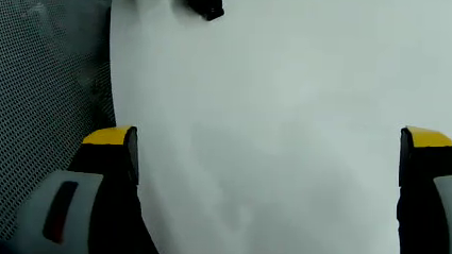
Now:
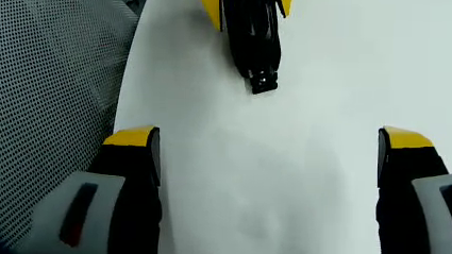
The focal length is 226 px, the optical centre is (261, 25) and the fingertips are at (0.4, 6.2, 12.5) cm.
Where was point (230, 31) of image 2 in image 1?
out of view
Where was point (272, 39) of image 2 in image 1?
out of view
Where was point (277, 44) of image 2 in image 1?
out of view
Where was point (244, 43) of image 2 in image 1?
out of view
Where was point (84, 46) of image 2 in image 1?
[68, 34]
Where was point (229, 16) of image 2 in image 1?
out of view
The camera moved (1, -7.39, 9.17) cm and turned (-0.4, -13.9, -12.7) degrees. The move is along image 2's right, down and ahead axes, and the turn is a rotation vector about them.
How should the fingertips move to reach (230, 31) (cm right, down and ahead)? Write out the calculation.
Match in image 1: out of view, so can't triangulate
Depth by eye ≈ 19.1 cm
Right of the camera = (x - centre x) · depth / focal length = (230 - 261) · 19.1 / 226 = -2.6 cm
Down from the camera = (y - centre y) · depth / focal length = (31 - 25) · 19.1 / 226 = 0.5 cm
From the fingertips = (right, down, depth) - fingertips = (-2.6, 0.5, 19.1) - (0.4, 6.2, 12.5) = (-3.0, -5.7, 6.6) cm
Would the fingertips close on that exact spot? no
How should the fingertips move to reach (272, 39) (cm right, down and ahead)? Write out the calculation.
Match in image 1: out of view, so can't triangulate
Depth by eye ≈ 19.0 cm
Right of the camera = (x - centre x) · depth / focal length = (272 - 261) · 19.0 / 226 = 0.9 cm
Down from the camera = (y - centre y) · depth / focal length = (39 - 25) · 19.0 / 226 = 1.2 cm
From the fingertips = (right, down, depth) - fingertips = (0.9, 1.2, 19.0) - (0.4, 6.2, 12.5) = (0.5, -5.0, 6.5) cm
Would the fingertips close on that exact spot? no
